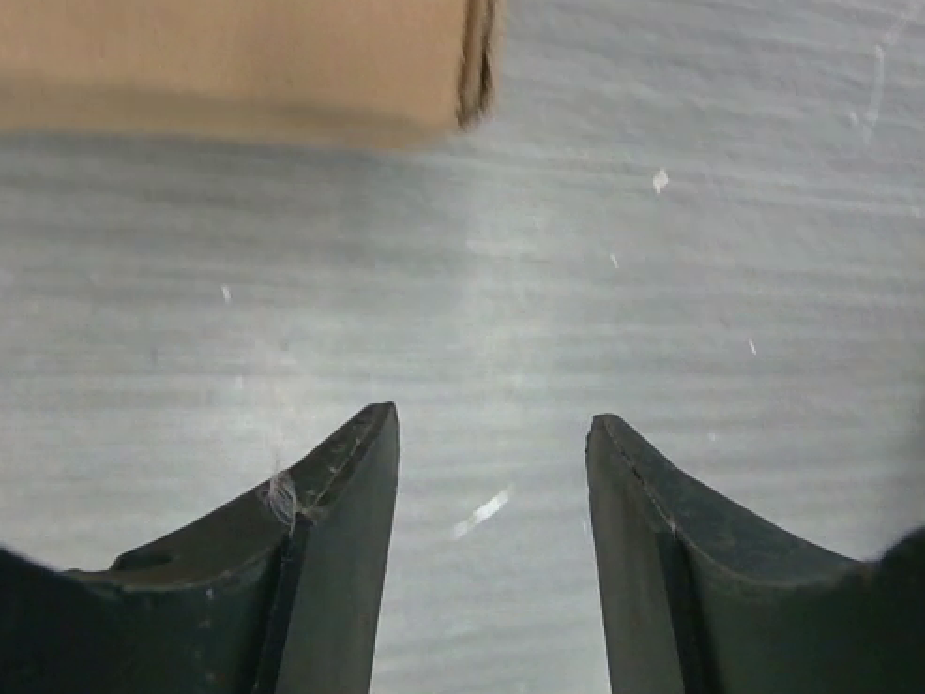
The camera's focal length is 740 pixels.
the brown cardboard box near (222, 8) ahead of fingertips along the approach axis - 1.3 in
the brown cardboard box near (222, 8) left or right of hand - left
